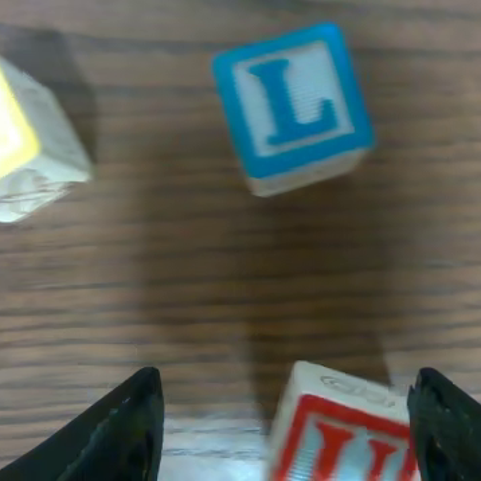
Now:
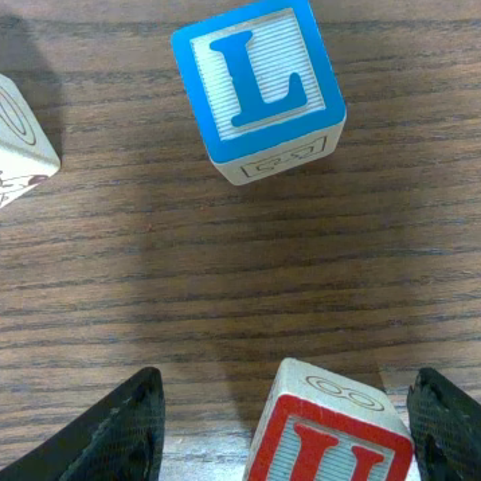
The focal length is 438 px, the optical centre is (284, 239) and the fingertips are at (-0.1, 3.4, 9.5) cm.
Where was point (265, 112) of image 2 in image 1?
[298, 133]
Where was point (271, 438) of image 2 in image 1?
[293, 434]
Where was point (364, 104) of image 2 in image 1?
[381, 125]
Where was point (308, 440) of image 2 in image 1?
[326, 434]
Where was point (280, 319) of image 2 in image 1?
[297, 323]
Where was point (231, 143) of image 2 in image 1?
[266, 159]
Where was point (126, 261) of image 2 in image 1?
[154, 266]
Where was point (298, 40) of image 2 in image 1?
[331, 70]
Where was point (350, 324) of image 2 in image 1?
[362, 330]
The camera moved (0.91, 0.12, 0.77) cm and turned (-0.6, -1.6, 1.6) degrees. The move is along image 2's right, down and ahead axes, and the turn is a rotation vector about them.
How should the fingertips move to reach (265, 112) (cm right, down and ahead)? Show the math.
Same point in image 1: (298, 133)
Lens distortion: small
Corrected for the turn = (298, 133) rotated by (0.6, 1.6, -1.6) degrees = (307, 127)
Shift in x = 307 - 265 = 42 px
Pixels from centre = 307 - 284 = 23 px
Depth = (focal length * move right - pixels from centre * move ahead) / shift = (438 * 0.91 - 23 * 0.77) / 42 = (398.58 - 17.71) / 42 = 380.87 / 42 = 9.1 cm
Right of the camera = (x - centre x) * depth / focal length = (265 - 284) * 9.1 / 438 = -0.4 cm
Down from the camera = (y - centre y) * depth / focal length = (112 - 239) * 9.1 / 438 = -2.6 cm
From the fingertips = (right, down, depth) - fingertips = (-0.4, -2.6, 9.1) - (-0.1, 3.4, 9.5) = (-0.3, -6.0, -0.4) cm
Between the fingers? no
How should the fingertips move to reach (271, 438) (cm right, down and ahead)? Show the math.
Same point in image 1: (293, 434)
Lens distortion: small
Corrected for the turn = (293, 434) rotated by (0.6, 1.6, -1.6) degrees = (311, 428)
Shift in x = 311 - 271 = 40 px
Pixels from centre = 311 - 284 = 27 px
Depth = (focal length * move right - pixels from centre * move ahead) / shift = (438 * 0.91 - 27 * 0.77) / 40 = (398.58 - 20.79) / 40 = 377.79 / 40 = 9.4 cm
Right of the camera = (x - centre x) * depth / focal length = (271 - 284) * 9.4 / 438 = -0.3 cm
Down from the camera = (y - centre y) * depth / focal length = (438 - 239) * 9.4 / 438 = 4.3 cm
From the fingertips = (right, down, depth) - fingertips = (-0.3, 4.3, 9.4) - (-0.1, 3.4, 9.5) = (-0.2, 0.9, -0.1) cm
Between the fingers? yes
